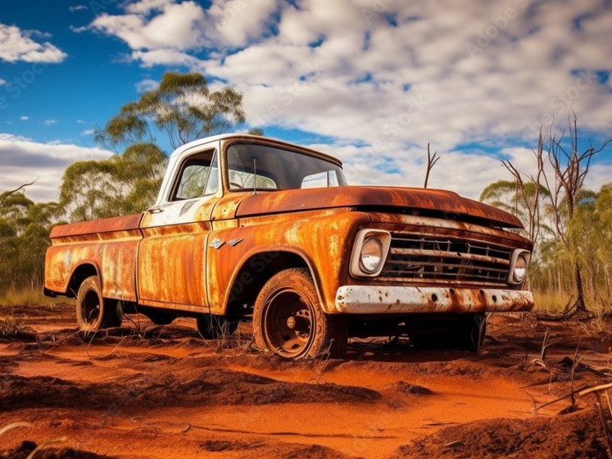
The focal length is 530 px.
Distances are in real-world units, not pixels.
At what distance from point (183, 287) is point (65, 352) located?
1198 millimetres

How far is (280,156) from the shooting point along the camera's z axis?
5113 mm

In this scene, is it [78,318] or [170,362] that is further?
[78,318]

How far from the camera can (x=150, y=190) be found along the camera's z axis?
2327cm

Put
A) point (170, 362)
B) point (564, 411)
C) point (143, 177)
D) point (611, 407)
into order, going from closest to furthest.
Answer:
point (611, 407)
point (564, 411)
point (170, 362)
point (143, 177)

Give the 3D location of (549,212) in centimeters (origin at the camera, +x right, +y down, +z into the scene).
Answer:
(1347, -93, 2879)

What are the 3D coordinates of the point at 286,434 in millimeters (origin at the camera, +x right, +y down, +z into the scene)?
(-78, 824, 2127)

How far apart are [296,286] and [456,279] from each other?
44.6 inches

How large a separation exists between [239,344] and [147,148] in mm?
23260

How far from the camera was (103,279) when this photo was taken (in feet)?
19.6

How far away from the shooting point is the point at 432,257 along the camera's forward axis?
3.56 metres

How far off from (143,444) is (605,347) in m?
4.56

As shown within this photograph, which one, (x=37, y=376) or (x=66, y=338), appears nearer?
(x=37, y=376)

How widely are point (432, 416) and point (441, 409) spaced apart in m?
0.15

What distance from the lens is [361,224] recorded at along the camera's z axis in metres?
3.20

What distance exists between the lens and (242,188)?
15.5ft

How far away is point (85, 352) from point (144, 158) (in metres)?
22.7

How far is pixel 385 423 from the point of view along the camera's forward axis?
2.32m

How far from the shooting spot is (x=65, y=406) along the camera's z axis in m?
2.40

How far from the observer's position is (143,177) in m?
25.6

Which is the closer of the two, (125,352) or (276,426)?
(276,426)

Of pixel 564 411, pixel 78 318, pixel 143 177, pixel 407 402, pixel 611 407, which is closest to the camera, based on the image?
pixel 611 407

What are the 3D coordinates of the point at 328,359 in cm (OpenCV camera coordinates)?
(14, 84, 341)
